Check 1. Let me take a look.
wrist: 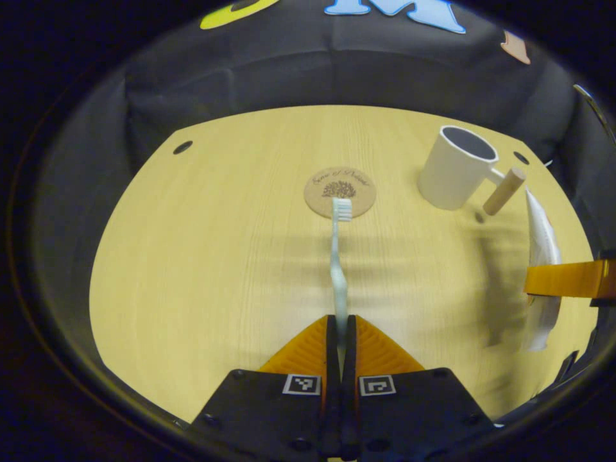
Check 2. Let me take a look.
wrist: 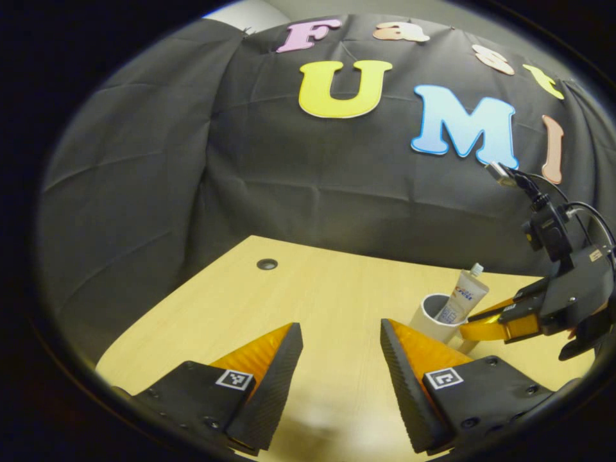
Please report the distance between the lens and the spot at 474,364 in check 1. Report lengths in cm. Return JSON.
{"answer_cm": 10.9}
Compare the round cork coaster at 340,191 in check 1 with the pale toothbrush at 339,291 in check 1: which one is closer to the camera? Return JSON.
{"answer": "pale toothbrush"}
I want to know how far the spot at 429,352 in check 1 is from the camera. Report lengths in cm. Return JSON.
{"answer_cm": 13.3}
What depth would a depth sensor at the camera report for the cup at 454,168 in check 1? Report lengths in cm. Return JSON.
{"answer_cm": 16.7}
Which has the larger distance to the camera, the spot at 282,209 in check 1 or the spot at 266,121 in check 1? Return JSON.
{"answer": "spot at 266,121 in check 1"}
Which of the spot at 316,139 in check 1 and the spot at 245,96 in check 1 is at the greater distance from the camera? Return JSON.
{"answer": "spot at 245,96 in check 1"}
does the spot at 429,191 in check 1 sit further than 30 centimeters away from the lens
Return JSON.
{"answer": false}
